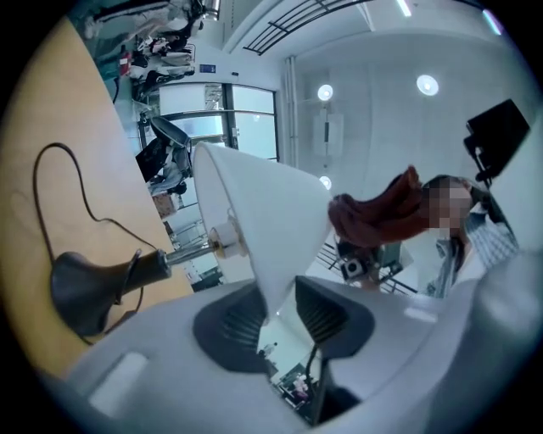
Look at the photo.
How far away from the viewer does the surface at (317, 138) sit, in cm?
388.9

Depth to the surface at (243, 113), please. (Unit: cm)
328.5

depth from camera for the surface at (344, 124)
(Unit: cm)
322.1

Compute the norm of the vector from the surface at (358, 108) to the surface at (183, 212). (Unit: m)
5.882

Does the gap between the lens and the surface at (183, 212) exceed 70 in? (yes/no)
Yes.

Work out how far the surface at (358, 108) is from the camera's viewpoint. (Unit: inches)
108.0

